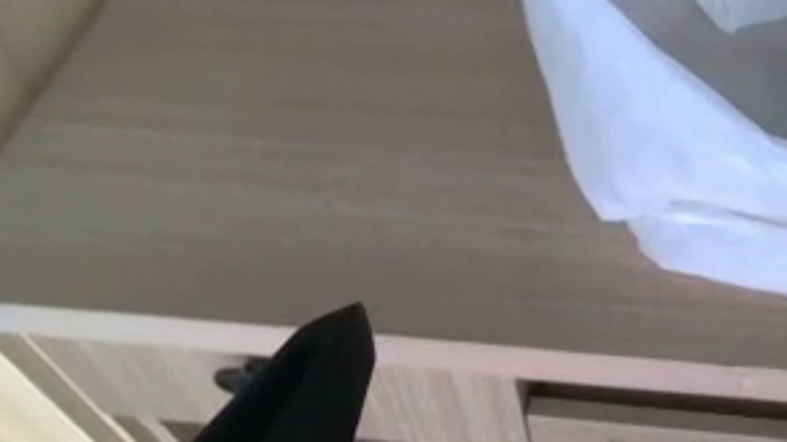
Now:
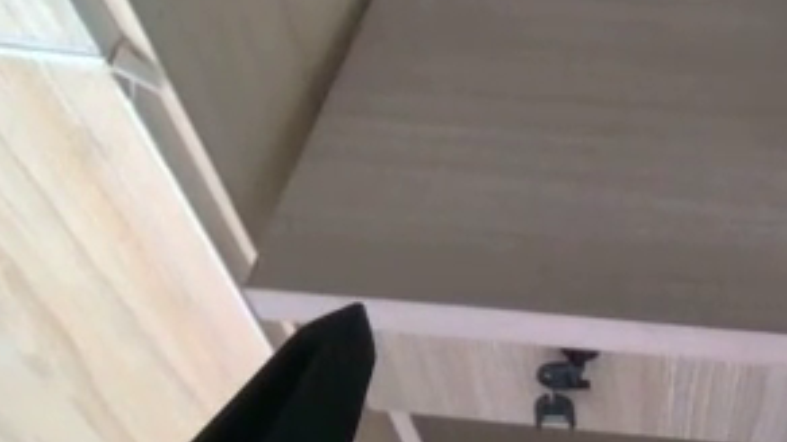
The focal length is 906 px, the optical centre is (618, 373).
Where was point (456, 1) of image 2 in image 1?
[190, 4]
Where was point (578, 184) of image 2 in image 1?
[262, 189]
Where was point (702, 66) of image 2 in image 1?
[419, 68]
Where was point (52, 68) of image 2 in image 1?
out of view
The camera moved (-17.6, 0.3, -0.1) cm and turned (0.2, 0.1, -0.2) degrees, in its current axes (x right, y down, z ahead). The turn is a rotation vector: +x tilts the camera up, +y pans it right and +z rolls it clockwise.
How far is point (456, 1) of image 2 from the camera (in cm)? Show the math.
Same point in image 1: (190, 4)
Lens distortion: small
Corrected for the turn = (190, 4) rotated by (-0.2, -0.1, 0.2) degrees = (190, 6)
Shift in x = 190 − 456 = -266 px
Pixels from centre = 190 − 618 = -428 px
Depth = (focal length × move right − pixels from centre × move ahead) ÷ shift = (906 × (-17.6) − (-428) × (-0.1)) ÷ (-266) = (-15945.6 − 42.8) ÷ (-266) = -15988.4 ÷ (-266) = 60.1 cm
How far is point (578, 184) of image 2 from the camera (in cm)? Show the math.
Same point in image 1: (262, 189)
Lens distortion: small
Corrected for the turn = (262, 189) rotated by (-0.2, -0.1, 0.2) degrees = (261, 191)
Shift in x = 261 − 578 = -317 px
Pixels from centre = 261 − 618 = -357 px
Depth = (focal length × move right − pixels from centre × move ahead) ÷ shift = (906 × (-17.6) − (-357) × (-0.1)) ÷ (-317) = (-15945.6 − 35.7) ÷ (-317) = -15981.3 ÷ (-317) = 50.4 cm
